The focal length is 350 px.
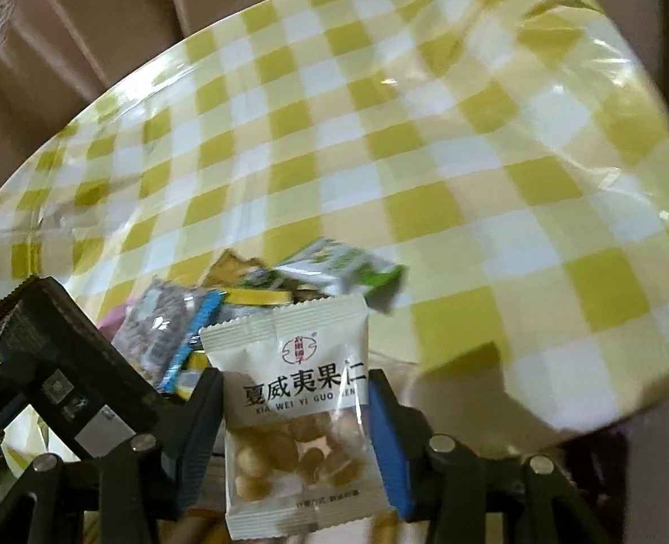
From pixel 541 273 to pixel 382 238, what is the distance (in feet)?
0.397

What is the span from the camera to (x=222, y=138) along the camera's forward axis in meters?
0.450

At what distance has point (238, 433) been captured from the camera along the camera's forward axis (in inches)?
4.05

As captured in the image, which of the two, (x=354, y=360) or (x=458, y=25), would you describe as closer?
(x=354, y=360)

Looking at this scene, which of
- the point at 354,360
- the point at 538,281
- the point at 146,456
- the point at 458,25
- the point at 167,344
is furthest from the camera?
the point at 458,25

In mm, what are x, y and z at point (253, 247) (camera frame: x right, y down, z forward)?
(-72, -23, 308)

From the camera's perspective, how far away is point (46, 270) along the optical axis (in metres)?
0.396

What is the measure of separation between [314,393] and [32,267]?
1.724 ft

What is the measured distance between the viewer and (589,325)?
0.563 ft

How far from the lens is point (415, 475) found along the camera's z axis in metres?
0.069

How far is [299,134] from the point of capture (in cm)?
40.4

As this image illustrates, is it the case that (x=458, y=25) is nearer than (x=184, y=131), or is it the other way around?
(x=458, y=25)

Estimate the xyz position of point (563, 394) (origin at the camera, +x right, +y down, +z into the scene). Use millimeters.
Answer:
(130, 65, 156)

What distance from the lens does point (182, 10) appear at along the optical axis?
1.391 feet

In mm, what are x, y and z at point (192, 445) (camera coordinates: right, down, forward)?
(-35, 43, 74)

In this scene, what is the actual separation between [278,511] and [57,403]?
4.25 inches

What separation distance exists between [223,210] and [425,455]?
1.121 feet

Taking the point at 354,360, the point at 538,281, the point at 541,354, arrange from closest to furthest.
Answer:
the point at 354,360, the point at 541,354, the point at 538,281

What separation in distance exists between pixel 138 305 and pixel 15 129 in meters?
0.671

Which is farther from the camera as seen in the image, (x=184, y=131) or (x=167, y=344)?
(x=184, y=131)

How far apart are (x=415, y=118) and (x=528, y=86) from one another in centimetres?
13.2

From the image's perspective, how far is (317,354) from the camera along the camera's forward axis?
0.370ft

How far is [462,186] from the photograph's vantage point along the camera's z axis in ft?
0.891
